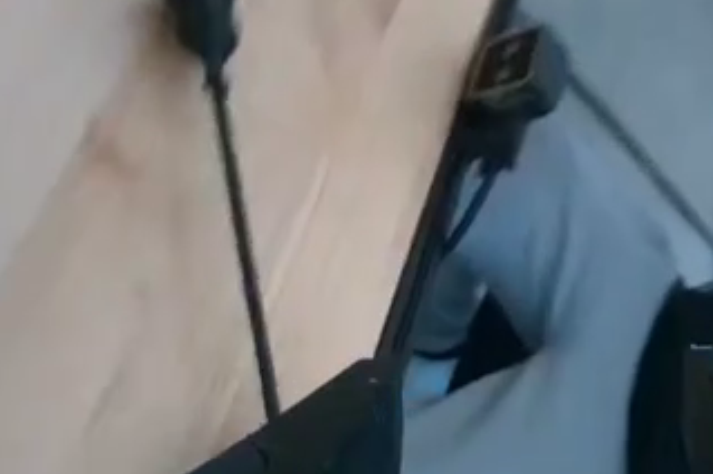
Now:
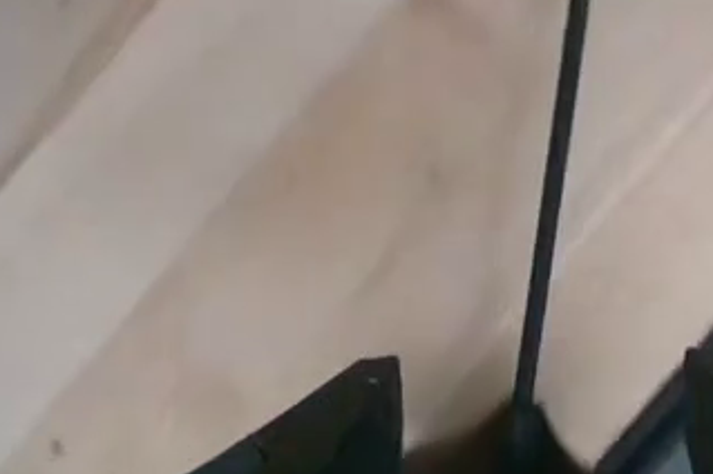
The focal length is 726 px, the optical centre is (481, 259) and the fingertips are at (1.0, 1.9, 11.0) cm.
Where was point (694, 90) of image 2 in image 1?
[306, 190]
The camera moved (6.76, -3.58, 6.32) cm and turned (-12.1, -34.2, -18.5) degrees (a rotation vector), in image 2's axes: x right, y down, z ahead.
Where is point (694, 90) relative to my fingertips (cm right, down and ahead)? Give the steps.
Match in image 1: (306, 190)
Lens distortion: small
Without the rotation = (306, 190) rotated by (12.1, 34.2, 18.5) degrees = (814, 38)
Parallax in x = 814 - 694 = 120 px
Pixels from centre = 814 - 481 = 333 px
Depth = (focal length * move right - pixels from centre * move ahead) / parallax = (726 * 6.76 - 333 * 6.32) / 120 = (4907.76 - 2104.56) / 120 = 2803.2 / 120 = 23.4 cm
Right of the camera = (x - centre x) * depth / focal length = (694 - 481) * 23.4 / 726 = 6.9 cm
Down from the camera = (y - centre y) * depth / focal length = (90 - 259) * 23.4 / 726 = -5.4 cm
Offset = (right, down, depth) - fingertips = (6.9, -5.4, 23.4) - (1.0, 1.9, 11.0) = (5.9, -7.3, 12.4) cm
Between the fingers? no
